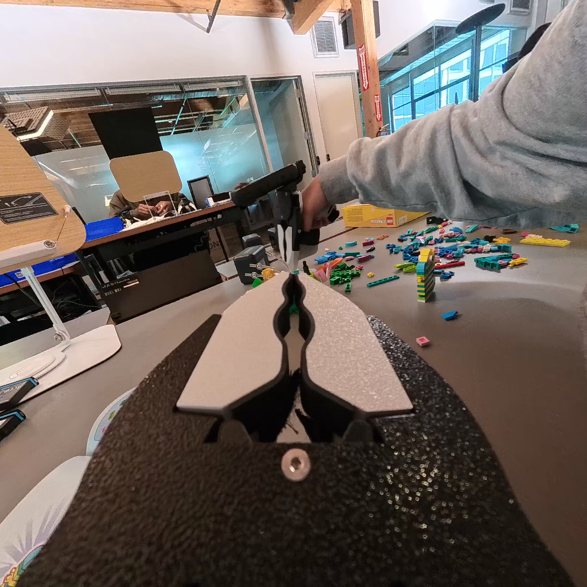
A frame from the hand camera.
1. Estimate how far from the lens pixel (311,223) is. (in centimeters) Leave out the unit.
42.4
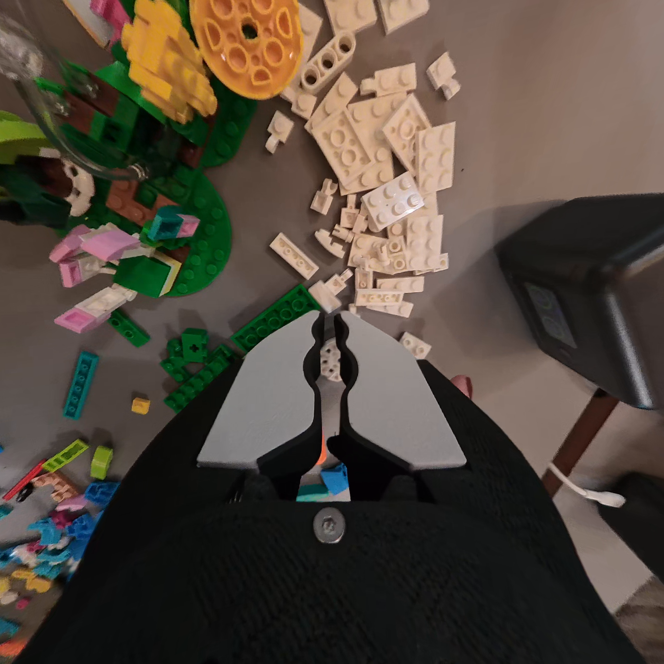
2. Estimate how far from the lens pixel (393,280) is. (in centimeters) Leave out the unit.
14.1
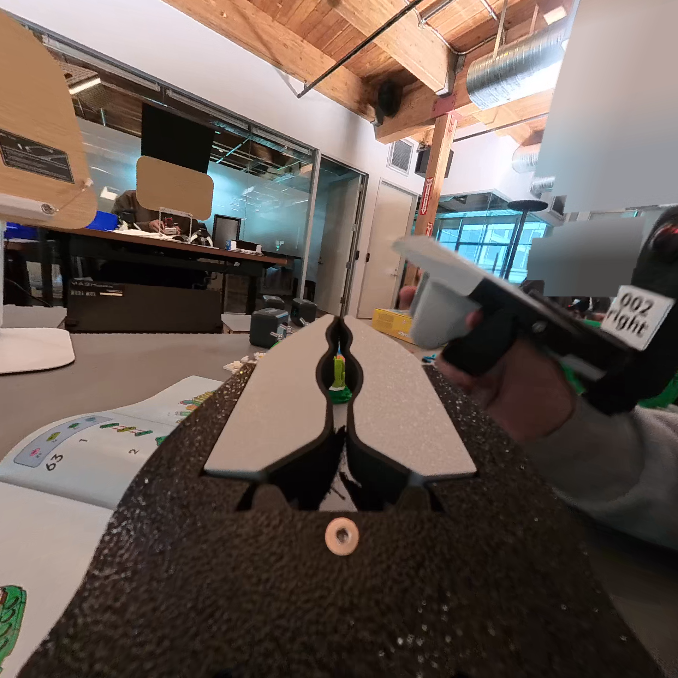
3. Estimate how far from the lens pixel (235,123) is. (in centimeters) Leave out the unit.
343.6
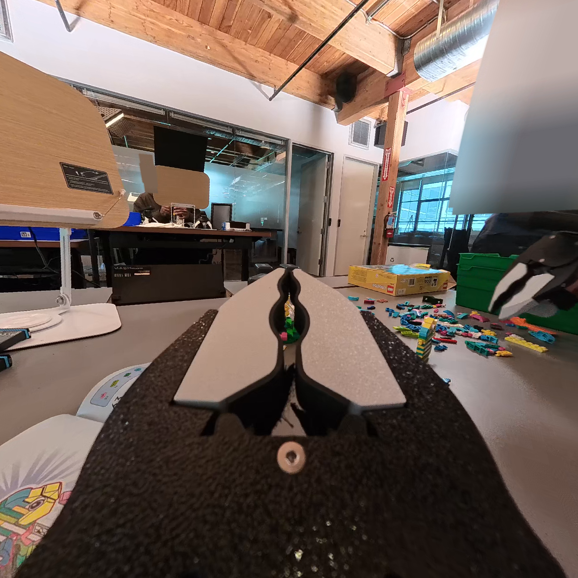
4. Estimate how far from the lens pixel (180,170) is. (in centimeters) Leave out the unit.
152.6
